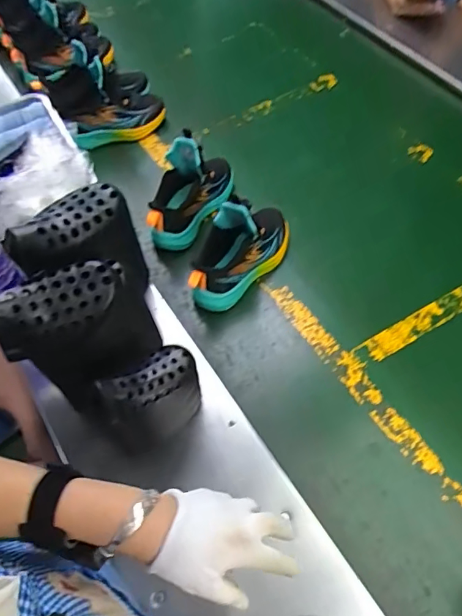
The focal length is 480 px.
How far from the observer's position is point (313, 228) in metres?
0.883

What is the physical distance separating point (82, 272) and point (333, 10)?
1.026 m

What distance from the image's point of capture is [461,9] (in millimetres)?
1155

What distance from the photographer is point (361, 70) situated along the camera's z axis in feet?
3.695

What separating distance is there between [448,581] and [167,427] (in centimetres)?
38.9

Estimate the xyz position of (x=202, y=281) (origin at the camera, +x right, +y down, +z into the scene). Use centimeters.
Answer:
(-4.3, -3.6, 73.4)

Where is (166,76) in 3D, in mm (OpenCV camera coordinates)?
(-144, -513, 1165)

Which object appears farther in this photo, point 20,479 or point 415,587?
point 415,587

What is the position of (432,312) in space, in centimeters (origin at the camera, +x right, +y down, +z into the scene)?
(31.5, 1.1, 74.1)

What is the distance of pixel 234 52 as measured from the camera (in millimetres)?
1192

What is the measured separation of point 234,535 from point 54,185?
63.3 cm

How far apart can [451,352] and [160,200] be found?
0.524 metres

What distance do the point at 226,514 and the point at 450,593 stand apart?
32.7 centimetres

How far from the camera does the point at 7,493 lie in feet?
1.091

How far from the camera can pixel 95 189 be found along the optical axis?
61.7 centimetres

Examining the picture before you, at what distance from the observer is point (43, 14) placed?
45.38 inches

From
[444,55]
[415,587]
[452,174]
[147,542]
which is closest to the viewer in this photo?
[147,542]

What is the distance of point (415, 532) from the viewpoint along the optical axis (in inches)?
21.67

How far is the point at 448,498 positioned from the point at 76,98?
97.3 cm

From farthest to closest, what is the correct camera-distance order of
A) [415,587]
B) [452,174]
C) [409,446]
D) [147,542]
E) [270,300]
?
[452,174], [270,300], [409,446], [415,587], [147,542]

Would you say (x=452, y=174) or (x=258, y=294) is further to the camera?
(x=452, y=174)

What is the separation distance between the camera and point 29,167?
2.775ft

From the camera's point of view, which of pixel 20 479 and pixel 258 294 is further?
pixel 258 294
